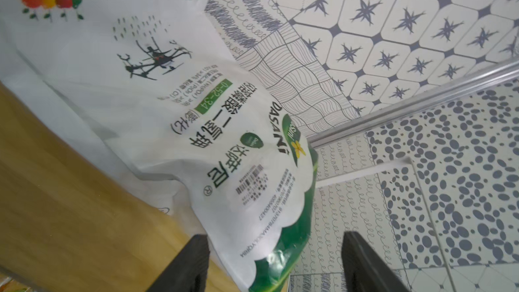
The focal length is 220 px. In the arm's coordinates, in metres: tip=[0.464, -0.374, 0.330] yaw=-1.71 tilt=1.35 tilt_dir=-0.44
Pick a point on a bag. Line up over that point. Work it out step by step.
Bag: pixel (169, 92)
Going straight down, the gripper lands at: (150, 274)
Gap right in the image: about -0.044 m (as if seen from straight overhead; perspective puts the point's pixel right of the landing spot)
Gap up in the image: about 0.098 m
Image right, in the arm's axes = (cos(yaw), sin(yaw)) = (cos(-1.71), sin(-1.71)) = (-0.139, -0.990)
Image up, in the arm's axes = (-sin(yaw), cos(yaw)) = (0.990, -0.139)
Move = gap right * image right + gap up * image up = -0.044 * (-0.139, -0.990) + 0.098 * (0.990, -0.139) = (0.103, 0.030) m
New position = tip + move = (0.464, -0.374) + (0.103, 0.030) = (0.567, -0.344) m
Distance to move = sqrt(0.103^2 + 0.030^2) = 0.107 m
Already lined up (within 0.02 m)? 0.107 >= 0.02, so no
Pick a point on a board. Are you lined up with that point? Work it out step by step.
Board: pixel (49, 187)
Going straight down, the gripper lands at: (150, 274)
Gap right in the image: about -0.068 m
Gap up in the image: about 0.027 m
Image right, in the arm's axes = (cos(yaw), sin(yaw)) = (cos(-1.71), sin(-1.71)) = (-0.139, -0.990)
Image up, in the arm's axes = (-sin(yaw), cos(yaw)) = (0.990, -0.139)
Move = gap right * image right + gap up * image up = -0.068 * (-0.139, -0.990) + 0.027 * (0.990, -0.139) = (0.036, 0.064) m
New position = tip + move = (0.464, -0.374) + (0.036, 0.064) = (0.500, -0.310) m
Distance to move = sqrt(0.036^2 + 0.064^2) = 0.073 m
Lined up (within 0.02 m)? 0.073 >= 0.02, so no
